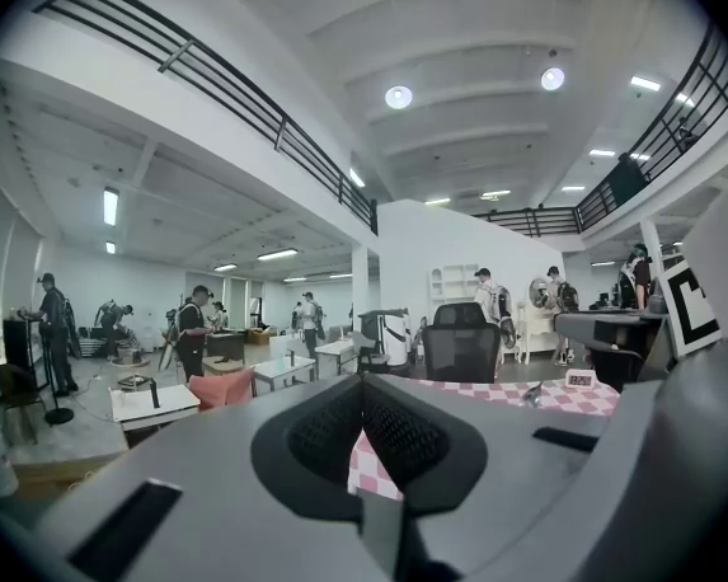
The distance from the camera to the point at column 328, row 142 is 333 cm.
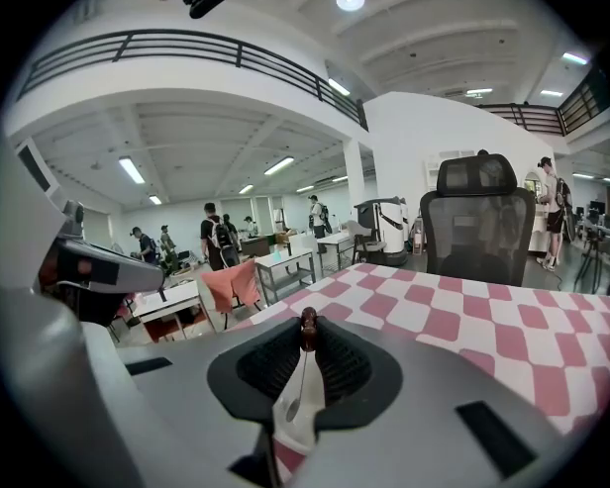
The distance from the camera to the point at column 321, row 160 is 424 cm.
